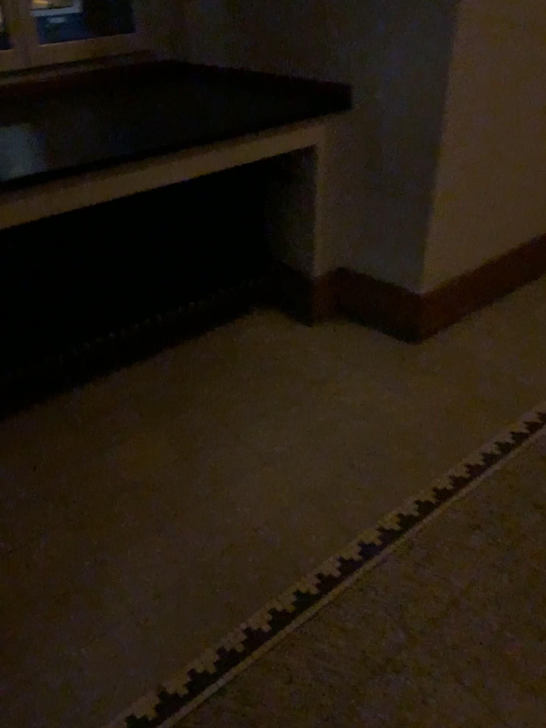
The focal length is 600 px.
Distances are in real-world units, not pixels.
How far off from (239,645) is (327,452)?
2.36ft

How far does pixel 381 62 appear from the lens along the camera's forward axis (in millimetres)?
2119

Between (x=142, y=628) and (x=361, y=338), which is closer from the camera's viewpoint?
(x=142, y=628)

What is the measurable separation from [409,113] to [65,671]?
79.3 inches

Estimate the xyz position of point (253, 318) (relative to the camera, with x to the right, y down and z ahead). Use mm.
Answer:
(-85, -171, 2723)

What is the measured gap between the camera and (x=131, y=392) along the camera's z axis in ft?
7.52

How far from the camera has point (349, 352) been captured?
2484 mm

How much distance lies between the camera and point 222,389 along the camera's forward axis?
2299 mm

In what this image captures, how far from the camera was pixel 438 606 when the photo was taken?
1536mm

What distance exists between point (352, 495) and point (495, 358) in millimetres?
963

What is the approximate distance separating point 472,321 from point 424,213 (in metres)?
0.63

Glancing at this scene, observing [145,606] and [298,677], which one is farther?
[145,606]

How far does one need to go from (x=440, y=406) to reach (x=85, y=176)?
4.67 ft

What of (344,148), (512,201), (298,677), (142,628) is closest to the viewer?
(298,677)

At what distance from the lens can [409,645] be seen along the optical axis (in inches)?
57.2

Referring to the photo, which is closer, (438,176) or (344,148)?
(438,176)

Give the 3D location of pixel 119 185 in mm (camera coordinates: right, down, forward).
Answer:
(-461, -519, 1820)

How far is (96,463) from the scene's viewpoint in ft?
6.51

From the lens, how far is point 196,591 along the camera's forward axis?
159 cm

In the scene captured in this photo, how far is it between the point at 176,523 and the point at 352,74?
5.58 ft

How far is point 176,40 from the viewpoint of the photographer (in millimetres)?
2688

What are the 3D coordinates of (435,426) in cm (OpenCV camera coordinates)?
(57, 25, 210)

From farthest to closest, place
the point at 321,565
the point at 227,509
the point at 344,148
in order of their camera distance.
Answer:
the point at 344,148 > the point at 227,509 > the point at 321,565
